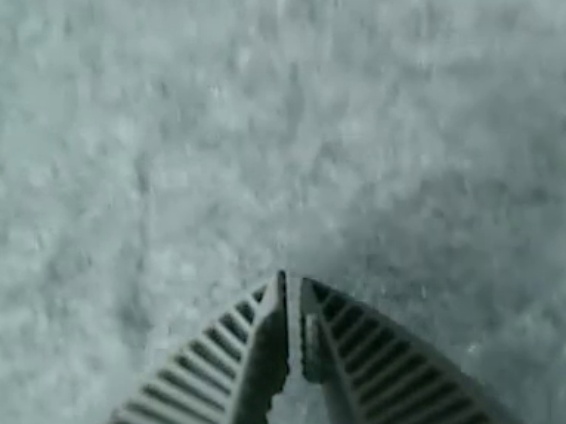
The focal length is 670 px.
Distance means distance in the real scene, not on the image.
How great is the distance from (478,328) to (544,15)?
0.305ft

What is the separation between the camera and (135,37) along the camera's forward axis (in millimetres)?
201

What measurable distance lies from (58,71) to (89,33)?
0.049ft

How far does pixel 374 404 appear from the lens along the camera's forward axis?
0.312 ft

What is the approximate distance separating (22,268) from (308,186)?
77 millimetres

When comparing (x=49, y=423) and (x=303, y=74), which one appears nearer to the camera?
(x=49, y=423)

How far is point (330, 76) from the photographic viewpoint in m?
0.188

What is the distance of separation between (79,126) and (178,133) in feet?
0.094

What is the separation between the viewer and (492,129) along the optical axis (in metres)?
0.176

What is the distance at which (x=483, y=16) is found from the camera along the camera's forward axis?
0.615 ft

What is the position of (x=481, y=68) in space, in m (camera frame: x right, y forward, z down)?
(0.056, 0.182, -0.040)

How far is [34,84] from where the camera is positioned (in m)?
0.200

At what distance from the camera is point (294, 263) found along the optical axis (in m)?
0.172

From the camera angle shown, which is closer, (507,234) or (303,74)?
(507,234)

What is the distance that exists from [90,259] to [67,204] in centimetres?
1.7

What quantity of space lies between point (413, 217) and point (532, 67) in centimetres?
5.6

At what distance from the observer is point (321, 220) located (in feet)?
0.573

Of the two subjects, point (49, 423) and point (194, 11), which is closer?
point (49, 423)

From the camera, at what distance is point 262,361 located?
0.111 metres

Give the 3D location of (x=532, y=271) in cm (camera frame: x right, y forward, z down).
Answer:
(6.2, 16.2, 1.5)

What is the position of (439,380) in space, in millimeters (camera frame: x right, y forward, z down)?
(23, 98, 25)
